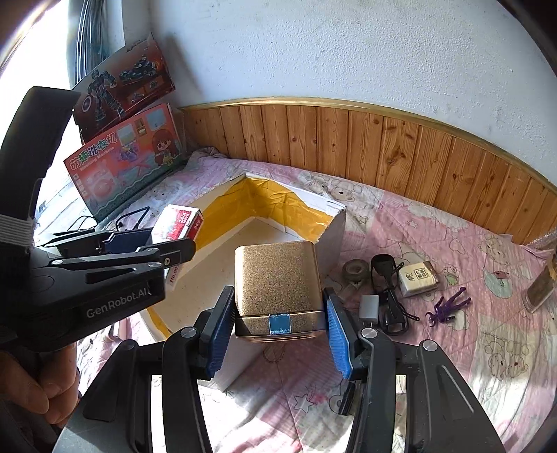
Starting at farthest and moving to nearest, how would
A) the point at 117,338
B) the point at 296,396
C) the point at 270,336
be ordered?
the point at 117,338
the point at 296,396
the point at 270,336

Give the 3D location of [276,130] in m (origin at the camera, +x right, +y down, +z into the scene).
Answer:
(-0.007, -0.295, 0.543)

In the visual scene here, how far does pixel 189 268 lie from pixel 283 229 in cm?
19.9

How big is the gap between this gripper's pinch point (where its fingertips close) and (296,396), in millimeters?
190

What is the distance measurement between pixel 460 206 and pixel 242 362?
602mm

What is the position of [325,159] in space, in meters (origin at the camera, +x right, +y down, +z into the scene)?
(0.125, -0.207, 0.544)

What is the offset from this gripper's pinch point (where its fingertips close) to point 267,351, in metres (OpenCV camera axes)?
(-0.017, 0.126, 0.141)

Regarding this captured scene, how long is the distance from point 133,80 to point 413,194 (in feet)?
3.240

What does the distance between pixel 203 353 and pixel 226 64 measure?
2.150 feet

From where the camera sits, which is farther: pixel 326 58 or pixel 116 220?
pixel 116 220

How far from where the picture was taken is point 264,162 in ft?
2.134

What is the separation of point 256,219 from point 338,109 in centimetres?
33.1

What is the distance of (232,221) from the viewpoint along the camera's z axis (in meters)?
0.426

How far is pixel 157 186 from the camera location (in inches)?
25.96

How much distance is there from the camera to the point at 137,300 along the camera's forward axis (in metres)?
0.088

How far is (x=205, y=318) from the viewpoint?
85 mm

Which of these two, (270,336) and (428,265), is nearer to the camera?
(270,336)

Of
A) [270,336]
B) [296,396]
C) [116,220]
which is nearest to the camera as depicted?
[270,336]

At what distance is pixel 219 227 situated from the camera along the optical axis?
0.412 metres

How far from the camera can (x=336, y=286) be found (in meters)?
0.337

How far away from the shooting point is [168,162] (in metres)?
0.740

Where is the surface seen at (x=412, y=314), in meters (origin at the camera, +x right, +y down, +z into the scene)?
(0.212, 0.124, 0.276)

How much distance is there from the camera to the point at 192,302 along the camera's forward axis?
335 mm

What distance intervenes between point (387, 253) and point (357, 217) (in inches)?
4.44

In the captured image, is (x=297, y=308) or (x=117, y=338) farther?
(x=117, y=338)

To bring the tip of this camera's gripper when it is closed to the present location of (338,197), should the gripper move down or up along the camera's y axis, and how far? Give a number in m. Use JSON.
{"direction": "up", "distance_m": 0.132}

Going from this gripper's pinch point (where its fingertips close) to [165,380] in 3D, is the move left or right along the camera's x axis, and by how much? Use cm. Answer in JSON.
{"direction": "left", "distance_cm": 3.6}
